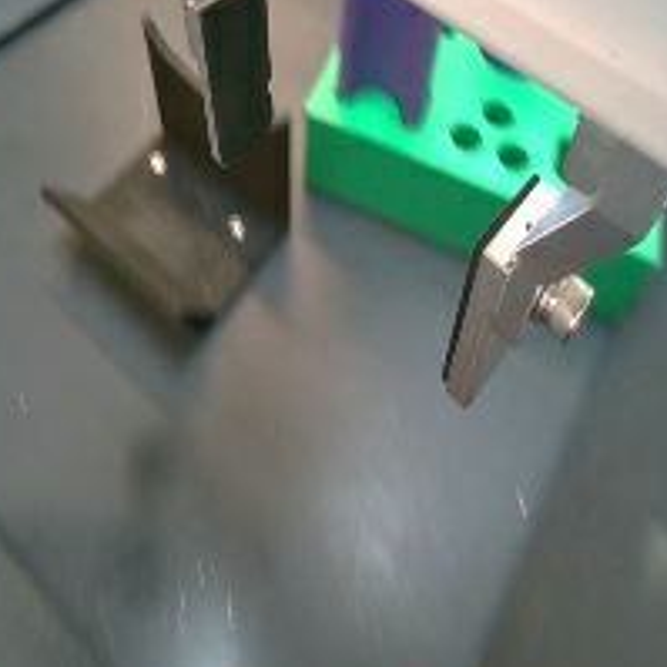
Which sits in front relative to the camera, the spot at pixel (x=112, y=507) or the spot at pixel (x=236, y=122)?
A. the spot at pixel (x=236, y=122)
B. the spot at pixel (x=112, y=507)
A
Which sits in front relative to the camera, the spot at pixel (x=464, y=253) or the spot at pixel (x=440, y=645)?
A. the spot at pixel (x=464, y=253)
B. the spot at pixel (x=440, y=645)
B
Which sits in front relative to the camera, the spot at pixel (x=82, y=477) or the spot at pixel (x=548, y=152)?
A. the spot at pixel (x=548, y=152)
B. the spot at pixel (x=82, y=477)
B
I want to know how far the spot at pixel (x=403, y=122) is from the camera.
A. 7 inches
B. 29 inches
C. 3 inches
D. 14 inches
D
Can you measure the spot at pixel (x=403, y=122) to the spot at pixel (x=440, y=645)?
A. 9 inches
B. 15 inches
A
